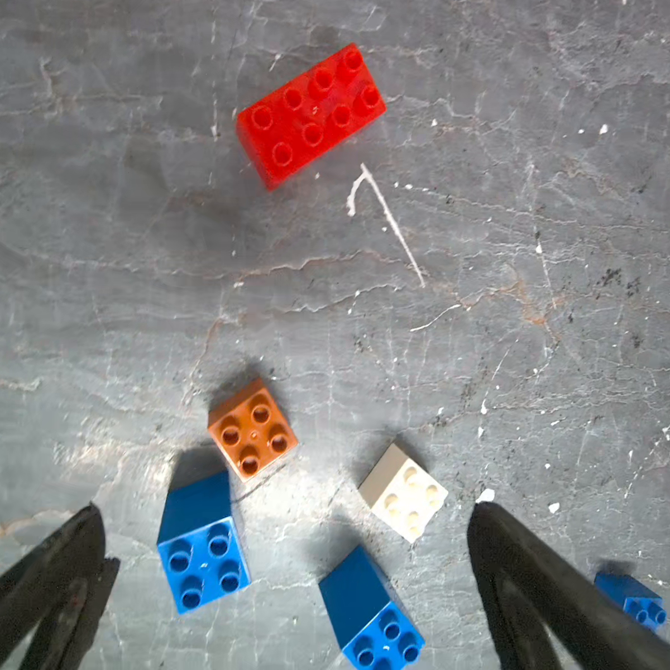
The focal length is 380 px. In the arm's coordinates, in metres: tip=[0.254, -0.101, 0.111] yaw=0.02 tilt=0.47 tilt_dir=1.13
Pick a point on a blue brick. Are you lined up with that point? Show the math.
Blue brick: at (379, 640)
Where the gripper would land: (252, 430)
Error right in the image ≈ 0.055 m
Error up in the image ≈ -0.091 m
Image right, in the arm's axes = (cos(yaw), sin(yaw)) = (cos(0.02), sin(0.02)) = (1.000, 0.020)
Image up, in the arm's axes = (-sin(yaw), cos(yaw)) = (-0.020, 1.000)
Move = error right × image right + error up × image up = 0.055 × (1.000, 0.020) + (-0.091) × (-0.020, 1.000) = (0.057, -0.090) m
New position = tip + move = (0.254, -0.101) + (0.057, -0.090) = (0.311, -0.191) m
Length of the move = √(0.057² + (-0.090)²) = 0.107 m
Lined up (within 0.02 m)? 0.107 ≥ 0.02, so no
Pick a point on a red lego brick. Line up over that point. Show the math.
Red lego brick: at (331, 101)
Where the gripper would land: (252, 430)
Error right in the image ≈ 0.036 m
Error up in the image ≈ 0.139 m
Image right, in the arm's axes = (cos(yaw), sin(yaw)) = (cos(0.02), sin(0.02)) = (1.000, 0.020)
Image up, in the arm's axes = (-sin(yaw), cos(yaw)) = (-0.020, 1.000)
Move = error right × image right + error up × image up = 0.036 × (1.000, 0.020) + 0.139 × (-0.020, 1.000) = (0.033, 0.140) m
New position = tip + move = (0.254, -0.101) + (0.033, 0.140) = (0.287, 0.039) m
Length of the move = √(0.033² + 0.140²) = 0.144 m
Lined up to begin with (within 0.02 m)? 0.144 ≥ 0.02, so no
